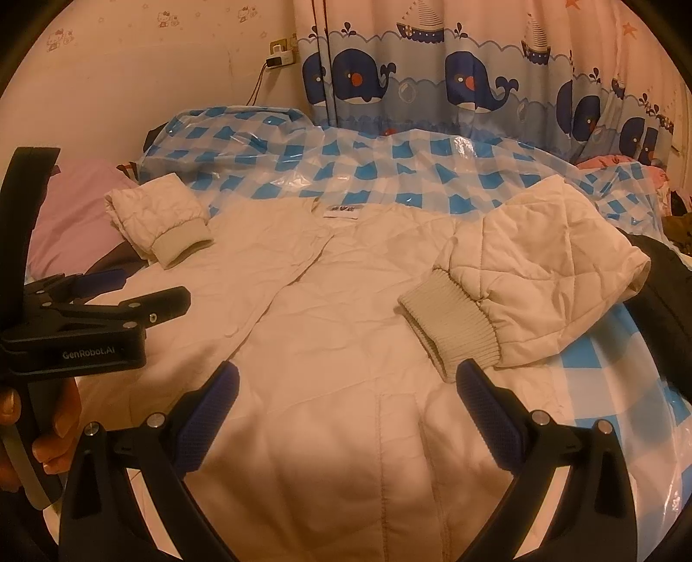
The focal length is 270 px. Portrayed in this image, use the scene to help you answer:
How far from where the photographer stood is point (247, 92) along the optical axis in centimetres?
97.1

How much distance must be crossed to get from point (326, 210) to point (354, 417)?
405mm

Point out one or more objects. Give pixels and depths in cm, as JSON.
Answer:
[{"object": "jacket", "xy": [328, 328], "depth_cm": 25.8}]

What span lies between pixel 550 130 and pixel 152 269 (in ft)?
3.786

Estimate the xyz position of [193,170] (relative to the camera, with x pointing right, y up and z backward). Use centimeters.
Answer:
(-42.7, 33.7, -59.8)

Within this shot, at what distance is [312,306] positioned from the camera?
28.4 centimetres

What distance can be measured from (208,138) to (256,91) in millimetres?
610

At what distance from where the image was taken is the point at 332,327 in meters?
0.259

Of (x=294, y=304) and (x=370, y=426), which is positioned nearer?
(x=370, y=426)

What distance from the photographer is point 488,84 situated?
1.874ft

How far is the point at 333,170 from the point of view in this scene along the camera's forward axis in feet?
2.026

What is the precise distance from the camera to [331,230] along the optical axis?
0.427 metres

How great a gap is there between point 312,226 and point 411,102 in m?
0.694

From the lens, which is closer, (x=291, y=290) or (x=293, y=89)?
(x=291, y=290)

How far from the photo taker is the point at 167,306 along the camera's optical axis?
6.54 inches

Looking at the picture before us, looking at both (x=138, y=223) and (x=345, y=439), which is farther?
(x=138, y=223)

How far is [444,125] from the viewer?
0.758 metres

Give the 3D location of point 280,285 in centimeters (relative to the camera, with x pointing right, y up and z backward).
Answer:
(-8.1, 0.7, -31.4)
